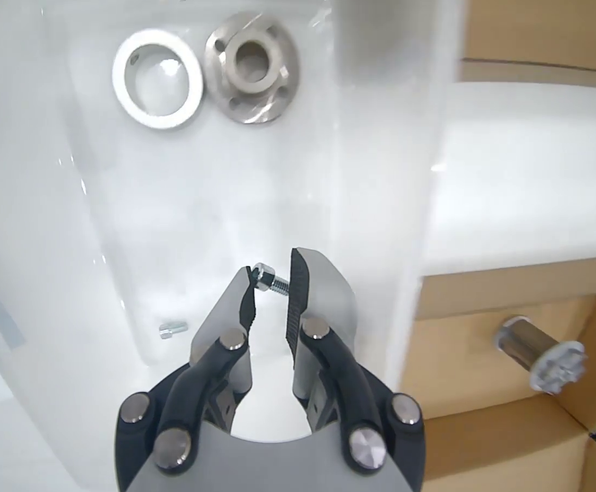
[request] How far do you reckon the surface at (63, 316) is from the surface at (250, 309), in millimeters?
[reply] 192 millimeters
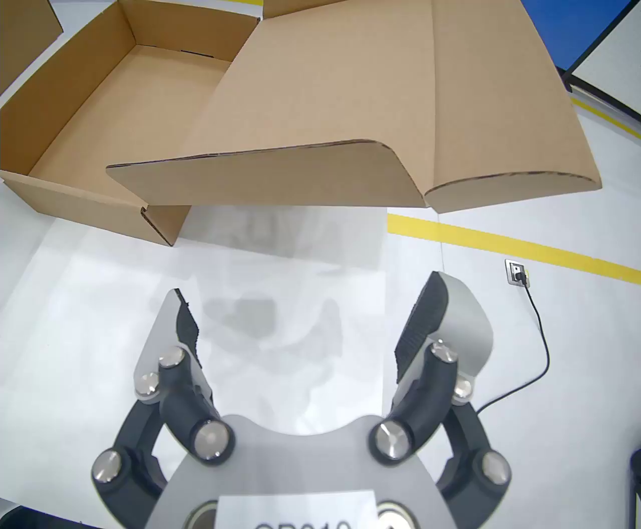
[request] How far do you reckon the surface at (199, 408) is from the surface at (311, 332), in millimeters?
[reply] 183 millimeters
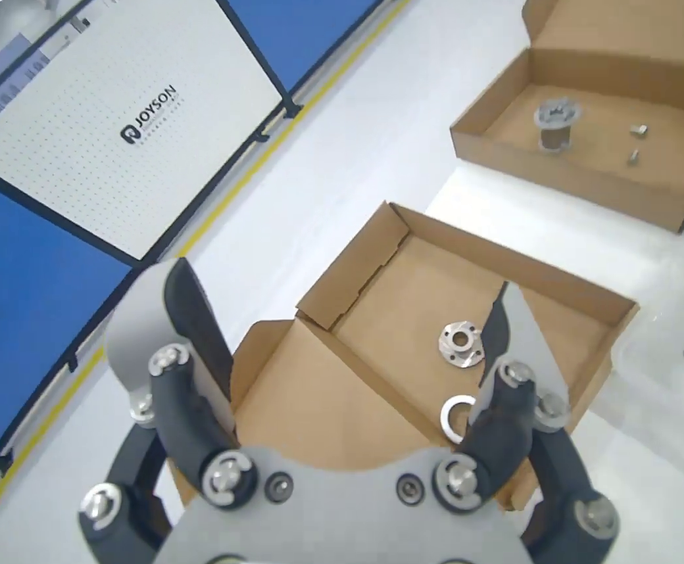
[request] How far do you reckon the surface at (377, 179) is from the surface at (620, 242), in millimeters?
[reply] 1184 millimeters
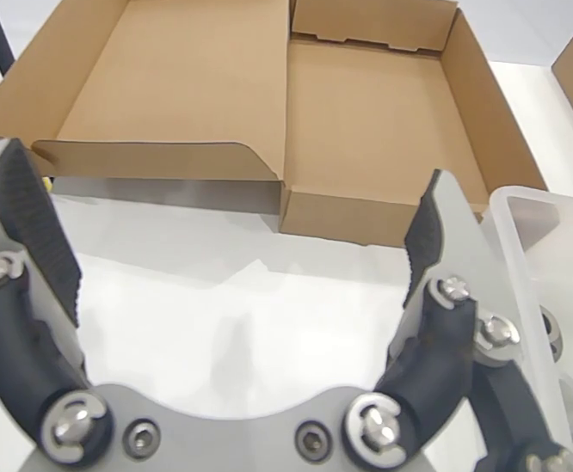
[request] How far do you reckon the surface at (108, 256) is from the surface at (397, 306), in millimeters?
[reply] 236 millimeters
